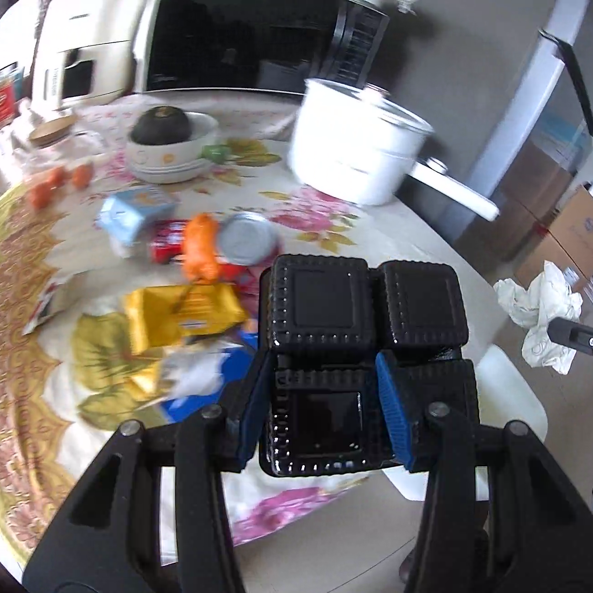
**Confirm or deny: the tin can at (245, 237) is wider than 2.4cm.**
yes

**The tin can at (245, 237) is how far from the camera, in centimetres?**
22.9cm

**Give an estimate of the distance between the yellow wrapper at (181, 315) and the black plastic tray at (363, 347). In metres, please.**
0.185m

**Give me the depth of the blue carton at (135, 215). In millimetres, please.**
208mm

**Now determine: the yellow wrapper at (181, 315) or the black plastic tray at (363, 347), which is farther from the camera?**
the yellow wrapper

